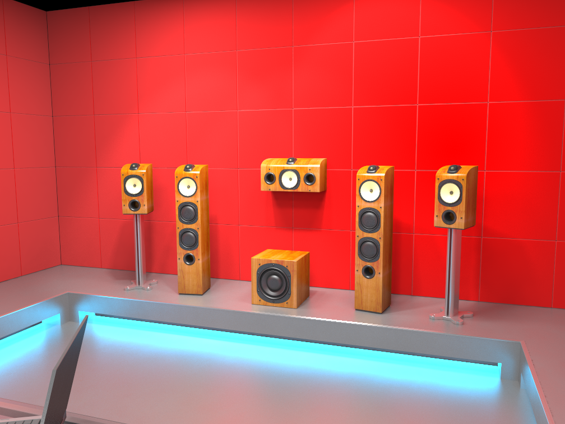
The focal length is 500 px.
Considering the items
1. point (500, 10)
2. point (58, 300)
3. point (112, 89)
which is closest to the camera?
point (500, 10)

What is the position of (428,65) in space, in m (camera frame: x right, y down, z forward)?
(1.10, -1.10, 3.74)

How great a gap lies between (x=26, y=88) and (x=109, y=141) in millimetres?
868

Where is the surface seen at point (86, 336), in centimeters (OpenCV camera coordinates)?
(-150, 95, 380)

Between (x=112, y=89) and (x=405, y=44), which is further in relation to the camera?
(x=112, y=89)

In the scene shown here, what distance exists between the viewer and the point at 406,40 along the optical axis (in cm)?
377

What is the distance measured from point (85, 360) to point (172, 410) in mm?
980

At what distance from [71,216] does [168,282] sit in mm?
1382

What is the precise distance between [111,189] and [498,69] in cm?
353

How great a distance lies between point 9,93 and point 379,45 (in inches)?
128

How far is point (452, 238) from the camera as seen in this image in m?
3.34

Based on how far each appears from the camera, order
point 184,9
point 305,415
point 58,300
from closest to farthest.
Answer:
point 305,415 < point 58,300 < point 184,9

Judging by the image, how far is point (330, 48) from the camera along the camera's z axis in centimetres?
396

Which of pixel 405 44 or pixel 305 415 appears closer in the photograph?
pixel 305 415

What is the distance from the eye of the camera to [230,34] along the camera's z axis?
4.23 meters

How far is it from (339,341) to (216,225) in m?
1.65

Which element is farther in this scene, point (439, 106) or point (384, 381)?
point (439, 106)

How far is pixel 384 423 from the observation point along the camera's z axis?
257 cm

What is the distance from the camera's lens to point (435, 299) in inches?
153

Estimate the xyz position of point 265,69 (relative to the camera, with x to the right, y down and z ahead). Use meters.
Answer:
(-0.14, -1.19, 4.16)

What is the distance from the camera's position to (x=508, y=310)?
3595 mm

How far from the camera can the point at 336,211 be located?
161 inches

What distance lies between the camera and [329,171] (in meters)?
4.08
